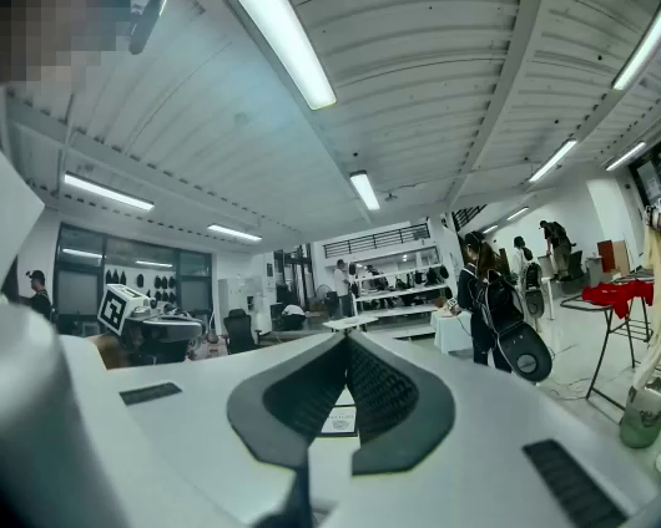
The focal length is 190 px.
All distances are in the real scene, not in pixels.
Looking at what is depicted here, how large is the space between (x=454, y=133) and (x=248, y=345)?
4799 mm

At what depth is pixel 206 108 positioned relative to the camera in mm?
1227

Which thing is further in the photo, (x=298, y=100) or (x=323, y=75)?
(x=298, y=100)

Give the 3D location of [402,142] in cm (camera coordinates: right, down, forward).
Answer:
(88.7, -153.3, 197.3)

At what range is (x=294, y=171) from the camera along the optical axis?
2446 millimetres

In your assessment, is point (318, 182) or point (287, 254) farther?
point (287, 254)

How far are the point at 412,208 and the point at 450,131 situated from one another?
2.56 meters

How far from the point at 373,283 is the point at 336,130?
3267 millimetres

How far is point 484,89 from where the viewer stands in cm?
102.9

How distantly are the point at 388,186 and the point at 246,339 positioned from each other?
3936 millimetres

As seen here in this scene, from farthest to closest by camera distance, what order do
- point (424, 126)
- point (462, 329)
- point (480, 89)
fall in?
point (462, 329)
point (424, 126)
point (480, 89)

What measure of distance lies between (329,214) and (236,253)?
3140 mm

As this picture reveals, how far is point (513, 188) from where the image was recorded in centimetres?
314.5

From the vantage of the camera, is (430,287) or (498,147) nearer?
(498,147)

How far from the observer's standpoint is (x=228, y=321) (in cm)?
345.8

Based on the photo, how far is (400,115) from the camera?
152.8 cm

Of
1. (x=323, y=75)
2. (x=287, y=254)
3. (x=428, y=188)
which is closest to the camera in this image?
(x=323, y=75)

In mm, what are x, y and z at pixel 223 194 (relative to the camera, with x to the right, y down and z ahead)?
(-1757, -1079, 2764)

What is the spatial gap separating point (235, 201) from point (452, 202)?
4482 mm

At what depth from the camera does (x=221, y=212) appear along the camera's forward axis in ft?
9.86

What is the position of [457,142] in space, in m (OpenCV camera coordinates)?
(1.714, -1.645, 1.908)

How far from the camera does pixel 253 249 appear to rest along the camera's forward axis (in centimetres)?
537.5

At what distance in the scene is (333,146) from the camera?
1993mm
